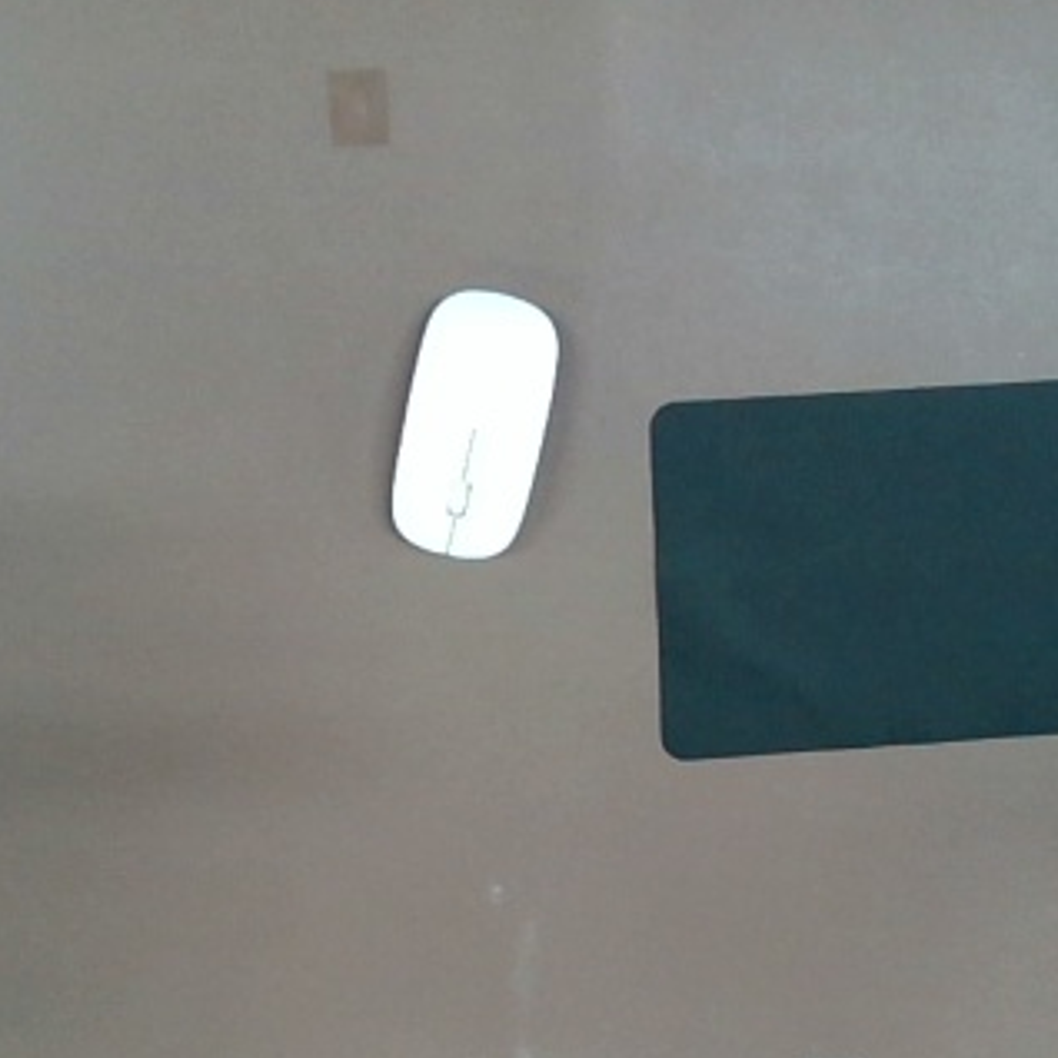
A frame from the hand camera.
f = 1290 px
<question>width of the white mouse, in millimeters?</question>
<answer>58</answer>
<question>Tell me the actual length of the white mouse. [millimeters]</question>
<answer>112</answer>
